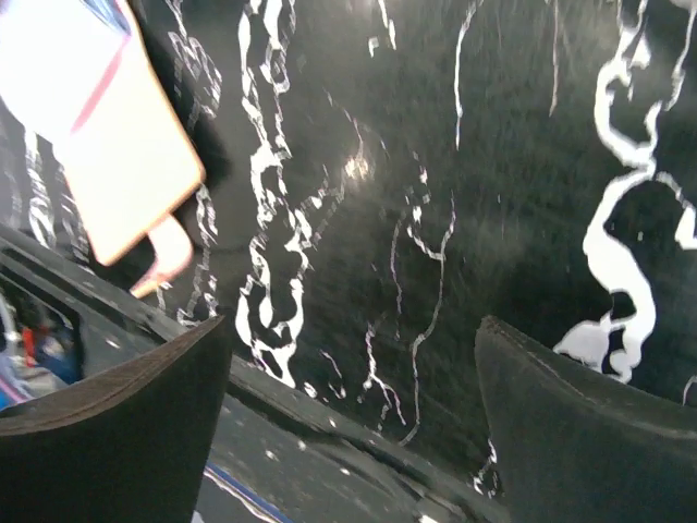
Input: Measure the straight-line distance from the spot at pixel [228, 35] to the spot at pixel [538, 40]. Use centimetres.
Output: 12.3
Input: Estimate the distance between the camera and the spot at pixel [645, 430]. Use centimetres.
Output: 6.3
Input: Which is the far one, the spot at pixel [492, 94] or the spot at pixel [105, 447]?
Output: spot at pixel [492, 94]
